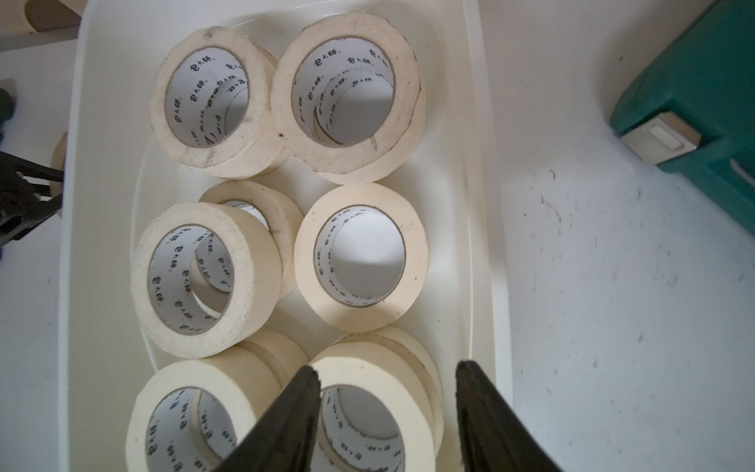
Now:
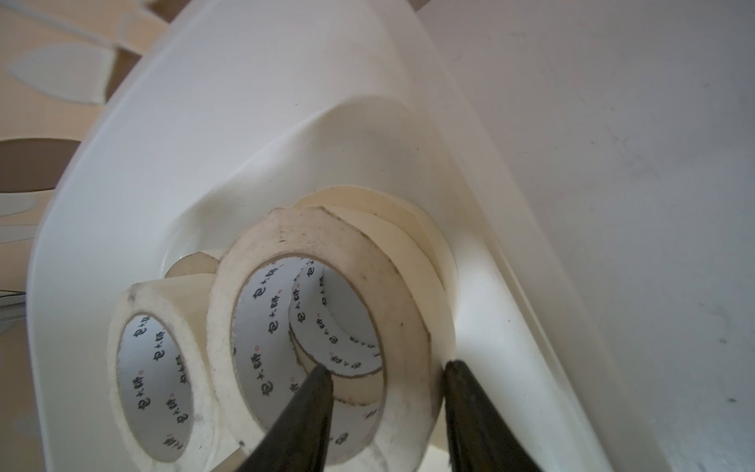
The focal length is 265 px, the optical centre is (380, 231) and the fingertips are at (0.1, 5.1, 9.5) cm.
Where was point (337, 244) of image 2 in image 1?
[389, 40]
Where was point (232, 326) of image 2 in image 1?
[300, 67]
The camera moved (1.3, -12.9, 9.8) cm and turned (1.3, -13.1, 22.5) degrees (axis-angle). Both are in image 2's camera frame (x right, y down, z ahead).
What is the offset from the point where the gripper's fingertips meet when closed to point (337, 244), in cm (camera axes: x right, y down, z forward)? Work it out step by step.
Same point in image 1: (389, 40)
Lens distortion: small, but non-square pixels can throw off triangulation
Depth ≈ 9.4 cm
Right of the camera = (x - centre x) × depth / focal length = (337 - 380) × 9.4 / 265 = -1.5 cm
Down from the camera = (y - centre y) × depth / focal length = (244 - 231) × 9.4 / 265 = 0.5 cm
From the fingertips = (right, down, depth) - fingertips = (-1.5, 0.5, 9.4) - (0.1, 5.1, 9.5) = (-1.6, -4.6, -0.1) cm
Would closing now pinch that exact spot? no
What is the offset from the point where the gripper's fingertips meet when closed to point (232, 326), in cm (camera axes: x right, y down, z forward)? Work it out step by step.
Same point in image 1: (300, 67)
Lens distortion: small, but non-square pixels can throw off triangulation
Depth ≈ 12.0 cm
Right of the camera ≈ -6.7 cm
Down from the camera ≈ 4.0 cm
From the fingertips = (right, down, depth) - fingertips = (-6.7, 4.0, 12.0) - (0.1, 5.1, 9.5) = (-6.8, -1.1, 2.5) cm
Would closing now pinch that exact spot? no
